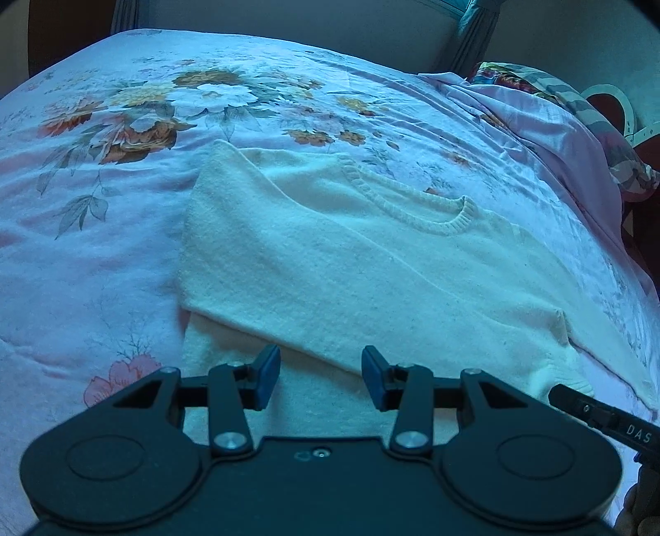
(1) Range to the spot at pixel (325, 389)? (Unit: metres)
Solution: That's 0.166 m.
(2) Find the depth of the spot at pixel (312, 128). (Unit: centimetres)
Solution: Maybe 37.0 cm.
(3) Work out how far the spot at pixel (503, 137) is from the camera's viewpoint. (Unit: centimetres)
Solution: The depth is 64.6 cm.
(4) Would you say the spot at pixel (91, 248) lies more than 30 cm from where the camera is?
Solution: nope
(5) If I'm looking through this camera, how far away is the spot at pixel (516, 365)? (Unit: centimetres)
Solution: Roughly 21.4 cm from the viewpoint.
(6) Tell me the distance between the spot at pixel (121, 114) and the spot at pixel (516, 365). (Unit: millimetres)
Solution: Around 520 mm.
